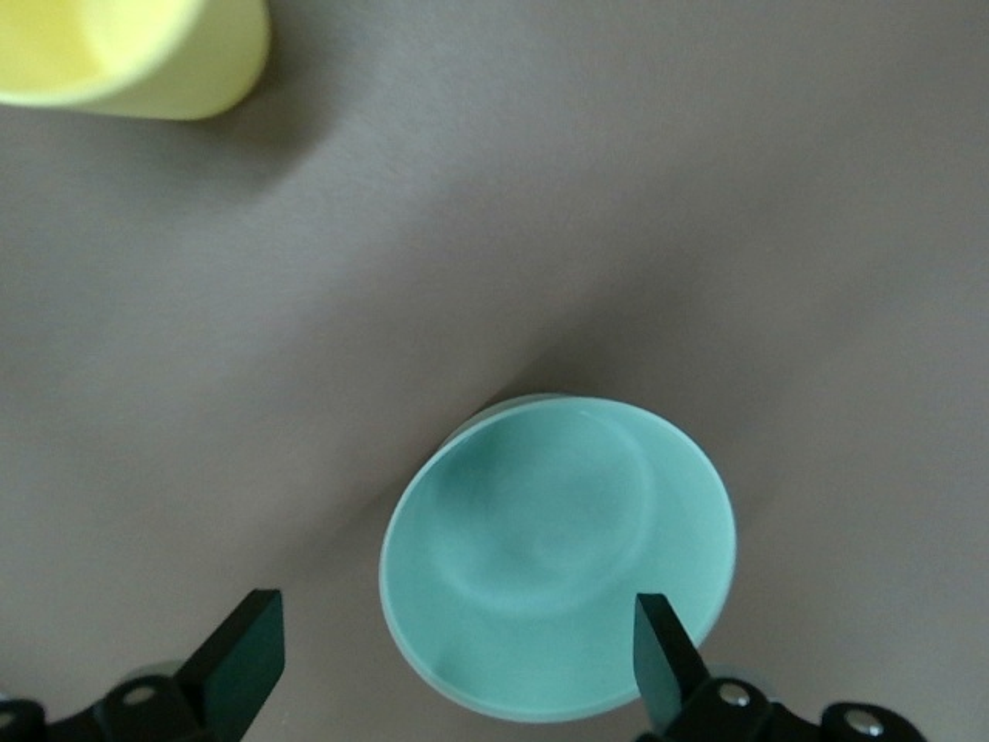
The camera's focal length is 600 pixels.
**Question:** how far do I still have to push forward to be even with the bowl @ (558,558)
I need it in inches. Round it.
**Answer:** 3

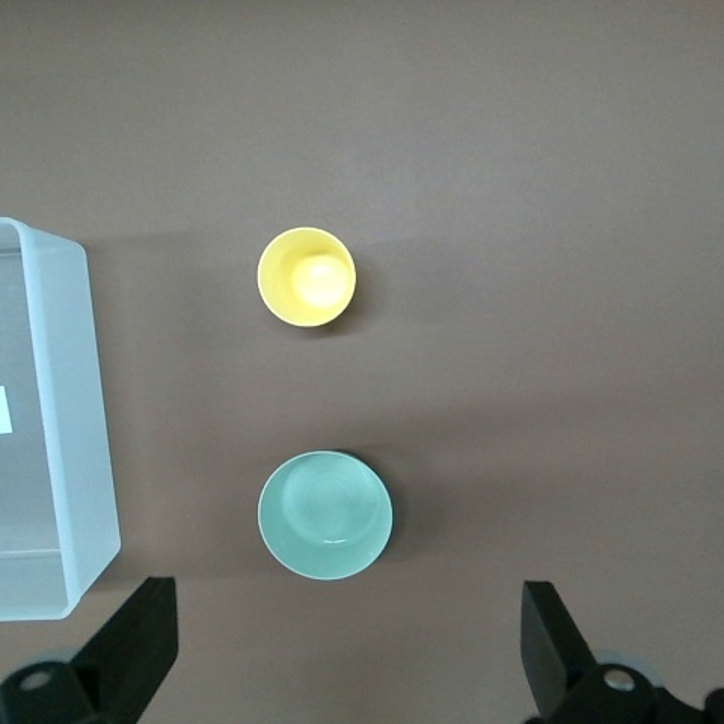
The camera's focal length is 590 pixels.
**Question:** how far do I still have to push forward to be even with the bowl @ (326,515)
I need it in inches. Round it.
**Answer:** 16

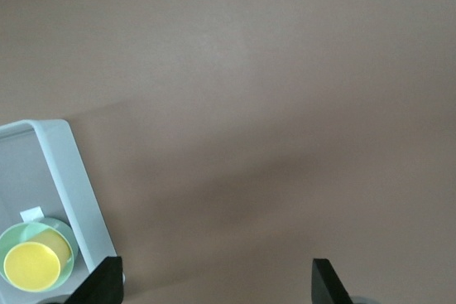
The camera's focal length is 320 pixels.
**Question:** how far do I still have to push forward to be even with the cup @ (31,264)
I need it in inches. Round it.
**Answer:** 11

